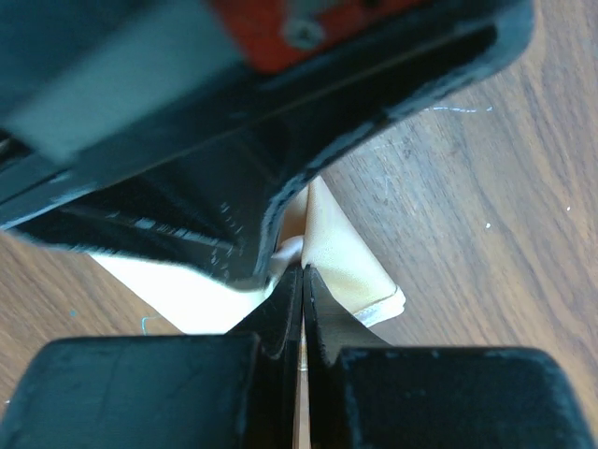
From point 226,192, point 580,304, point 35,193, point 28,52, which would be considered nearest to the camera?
point 28,52

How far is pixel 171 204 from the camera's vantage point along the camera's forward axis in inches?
3.45

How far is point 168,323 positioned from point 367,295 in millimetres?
102

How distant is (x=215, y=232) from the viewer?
0.10m

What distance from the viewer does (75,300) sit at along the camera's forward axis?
18.1 centimetres

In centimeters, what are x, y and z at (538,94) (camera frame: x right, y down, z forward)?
(9.9, -5.7, 15.4)

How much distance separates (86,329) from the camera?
0.609ft

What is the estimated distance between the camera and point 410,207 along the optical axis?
169 mm

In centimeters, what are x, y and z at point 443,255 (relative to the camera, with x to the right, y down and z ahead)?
(6.6, 1.2, 17.6)

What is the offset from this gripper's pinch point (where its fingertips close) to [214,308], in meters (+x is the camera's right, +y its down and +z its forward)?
(-0.039, 0.016, 0.013)

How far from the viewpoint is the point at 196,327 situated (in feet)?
0.56

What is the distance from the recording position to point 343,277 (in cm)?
15.2

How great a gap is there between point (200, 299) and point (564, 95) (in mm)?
179

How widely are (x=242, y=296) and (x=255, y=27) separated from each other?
5.36 inches

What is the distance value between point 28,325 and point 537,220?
256 millimetres

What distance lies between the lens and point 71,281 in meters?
0.18

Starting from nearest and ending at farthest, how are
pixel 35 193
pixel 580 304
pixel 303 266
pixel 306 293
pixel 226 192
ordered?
pixel 35 193 < pixel 226 192 < pixel 306 293 < pixel 303 266 < pixel 580 304

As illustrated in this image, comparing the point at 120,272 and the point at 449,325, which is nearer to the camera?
the point at 120,272

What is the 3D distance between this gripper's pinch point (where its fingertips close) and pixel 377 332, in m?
0.07

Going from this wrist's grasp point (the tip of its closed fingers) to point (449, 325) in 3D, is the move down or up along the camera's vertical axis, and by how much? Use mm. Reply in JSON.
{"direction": "down", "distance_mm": 31}

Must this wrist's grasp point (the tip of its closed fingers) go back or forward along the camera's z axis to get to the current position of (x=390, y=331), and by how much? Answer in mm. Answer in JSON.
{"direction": "forward", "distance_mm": 39}

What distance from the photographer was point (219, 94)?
32 mm

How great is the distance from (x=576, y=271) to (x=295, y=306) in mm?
157

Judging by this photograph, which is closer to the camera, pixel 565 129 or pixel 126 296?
pixel 565 129

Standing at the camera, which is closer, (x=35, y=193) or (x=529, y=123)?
(x=35, y=193)

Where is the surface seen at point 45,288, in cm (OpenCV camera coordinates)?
(-12.8, 2.9, 17.8)

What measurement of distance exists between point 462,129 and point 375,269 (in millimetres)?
72
